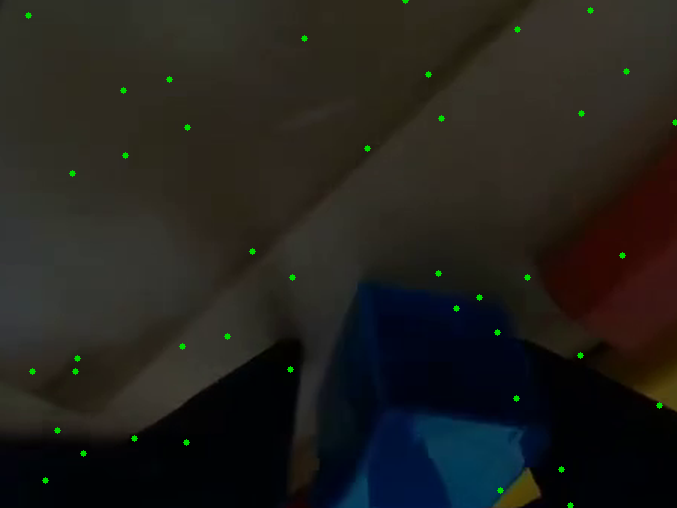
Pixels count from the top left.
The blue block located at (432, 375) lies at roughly 8 centimeters from the camera.
